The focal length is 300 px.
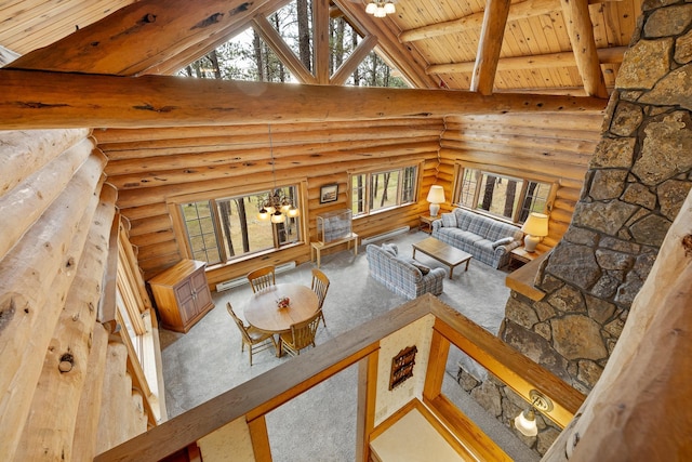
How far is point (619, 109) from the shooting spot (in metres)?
2.32

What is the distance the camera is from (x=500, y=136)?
21.1 feet

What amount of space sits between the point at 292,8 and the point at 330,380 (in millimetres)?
4966

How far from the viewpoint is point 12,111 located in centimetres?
124

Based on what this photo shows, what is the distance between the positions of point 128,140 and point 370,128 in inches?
161

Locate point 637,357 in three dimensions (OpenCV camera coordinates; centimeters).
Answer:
(41, 18, 42)

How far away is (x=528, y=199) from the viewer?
6.41 m

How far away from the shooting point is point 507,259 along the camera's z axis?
618 centimetres

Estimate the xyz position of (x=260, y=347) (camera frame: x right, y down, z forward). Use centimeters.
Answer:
(-121, 165, 425)

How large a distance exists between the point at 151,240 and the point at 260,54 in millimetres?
3246

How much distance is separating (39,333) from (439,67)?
20.3 feet

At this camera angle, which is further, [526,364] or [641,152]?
[641,152]

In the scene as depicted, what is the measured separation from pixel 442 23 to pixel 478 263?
4462 millimetres

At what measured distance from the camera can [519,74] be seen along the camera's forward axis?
197 inches

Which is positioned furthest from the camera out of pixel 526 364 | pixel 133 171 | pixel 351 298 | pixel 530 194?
pixel 530 194

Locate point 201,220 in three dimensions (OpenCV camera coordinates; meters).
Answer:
(-2.50, -0.19, 5.22)

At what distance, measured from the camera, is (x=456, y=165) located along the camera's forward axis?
291 inches

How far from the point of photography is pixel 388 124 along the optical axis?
6.35 meters

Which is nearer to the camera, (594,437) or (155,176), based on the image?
(594,437)

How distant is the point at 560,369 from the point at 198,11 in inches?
152

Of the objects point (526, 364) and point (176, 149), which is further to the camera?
point (176, 149)

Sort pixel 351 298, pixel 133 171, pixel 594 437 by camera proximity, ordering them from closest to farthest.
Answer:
pixel 594 437 < pixel 133 171 < pixel 351 298

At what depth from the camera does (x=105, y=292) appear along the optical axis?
7.38ft
